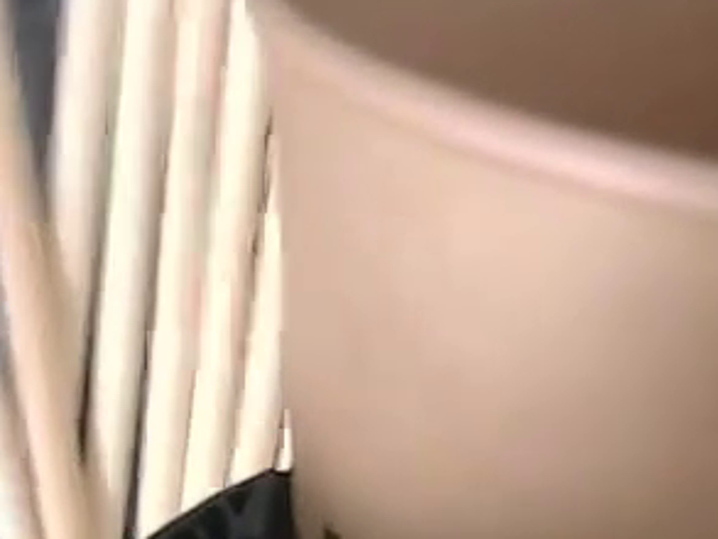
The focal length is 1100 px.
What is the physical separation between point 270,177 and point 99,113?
0.02m

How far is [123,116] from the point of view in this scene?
0.438ft

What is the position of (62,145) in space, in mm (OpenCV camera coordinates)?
(-35, -15, 135)

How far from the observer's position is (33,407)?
146mm

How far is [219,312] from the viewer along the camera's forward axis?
0.14m

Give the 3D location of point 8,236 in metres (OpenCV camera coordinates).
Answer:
(-0.043, -0.004, 0.138)

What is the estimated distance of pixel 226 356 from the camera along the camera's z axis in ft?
0.47

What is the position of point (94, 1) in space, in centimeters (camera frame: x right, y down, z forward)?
(-3.0, -3.0, 12.9)

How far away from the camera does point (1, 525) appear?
0.503 ft

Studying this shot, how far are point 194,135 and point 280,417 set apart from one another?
39 mm

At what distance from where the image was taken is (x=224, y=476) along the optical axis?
0.15 metres

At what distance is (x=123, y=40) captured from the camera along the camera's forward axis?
13.1 centimetres

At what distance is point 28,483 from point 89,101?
0.179 ft

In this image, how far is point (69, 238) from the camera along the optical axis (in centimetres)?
13.9

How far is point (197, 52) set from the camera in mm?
131
